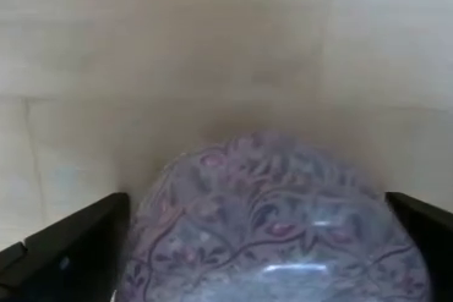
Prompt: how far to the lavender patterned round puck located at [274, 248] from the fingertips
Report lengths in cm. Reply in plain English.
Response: About 3.5cm from the lavender patterned round puck located at [274, 248].

